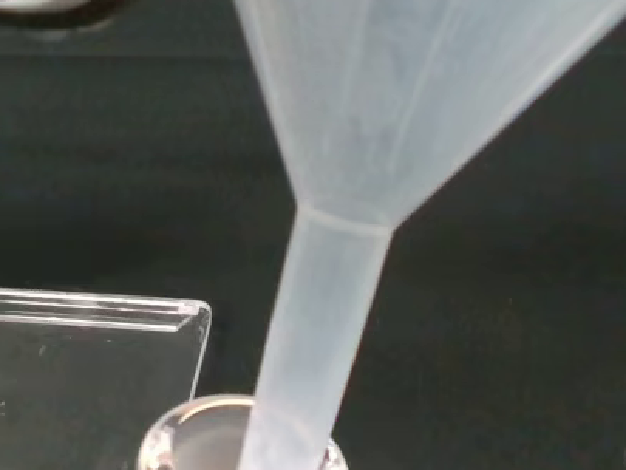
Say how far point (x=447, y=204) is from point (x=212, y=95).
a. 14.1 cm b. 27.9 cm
a
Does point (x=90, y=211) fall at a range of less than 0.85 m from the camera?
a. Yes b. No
a
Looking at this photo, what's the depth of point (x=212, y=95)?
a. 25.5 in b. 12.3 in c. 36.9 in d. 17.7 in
d
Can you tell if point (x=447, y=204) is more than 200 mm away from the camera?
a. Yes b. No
a
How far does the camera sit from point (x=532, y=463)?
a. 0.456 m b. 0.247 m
b
